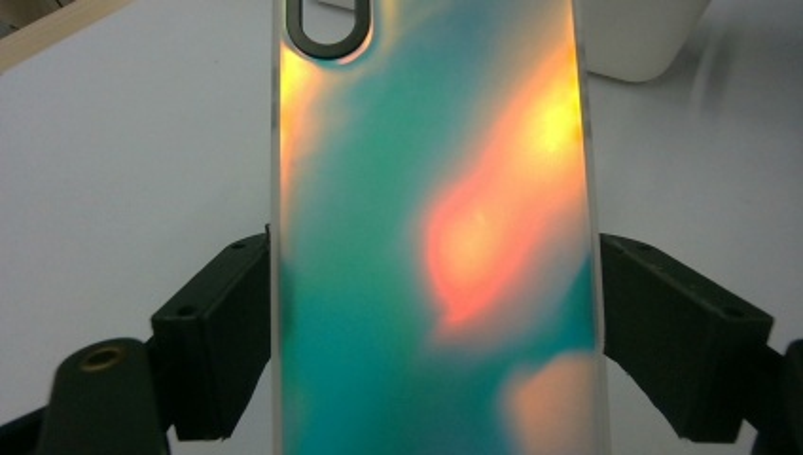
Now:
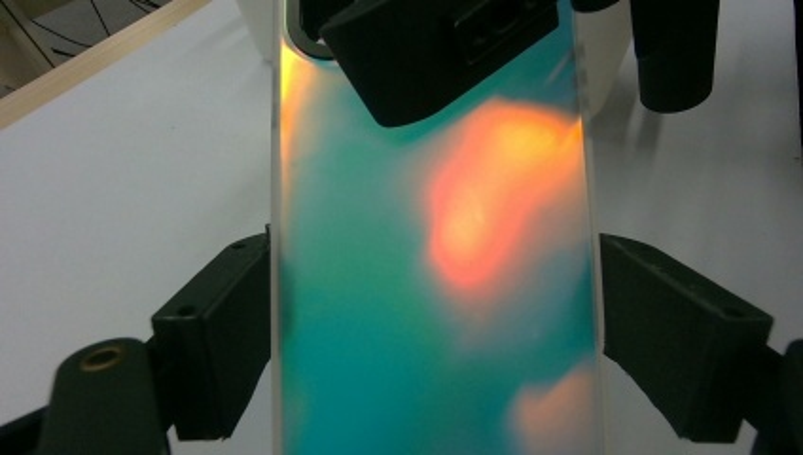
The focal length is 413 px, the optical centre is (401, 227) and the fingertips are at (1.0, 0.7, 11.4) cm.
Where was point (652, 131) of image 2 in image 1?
[717, 91]
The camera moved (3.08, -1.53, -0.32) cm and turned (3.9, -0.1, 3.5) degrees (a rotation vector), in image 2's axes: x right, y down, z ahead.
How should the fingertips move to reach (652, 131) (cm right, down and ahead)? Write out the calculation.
Match in image 1: (717, 91)
Lens distortion: small
With the camera's turn undone = (717, 91) rotated by (-3.9, 0.1, -3.5) degrees = (704, 103)
Disparity in x = 704 - 652 = 52 px
Pixels from centre = 704 - 401 = 303 px
Depth = (focal length × move right - pixels from centre × move ahead) / disparity = (413 × 3.08 - 303 × (-0.32)) / 52 = (1272.04 - (-96.96)) / 52 = 1369 / 52 = 26.3 cm
Right of the camera = (x - centre x) × depth / focal length = (652 - 401) × 26.3 / 413 = 16.0 cm
Down from the camera = (y - centre y) × depth / focal length = (131 - 227) × 26.3 / 413 = -6.1 cm
Offset = (right, down, depth) - fingertips = (16.0, -6.1, 26.3) - (1.0, 0.7, 11.4) = (15.0, -6.8, 14.9) cm
Would closing now pinch that exact spot? no
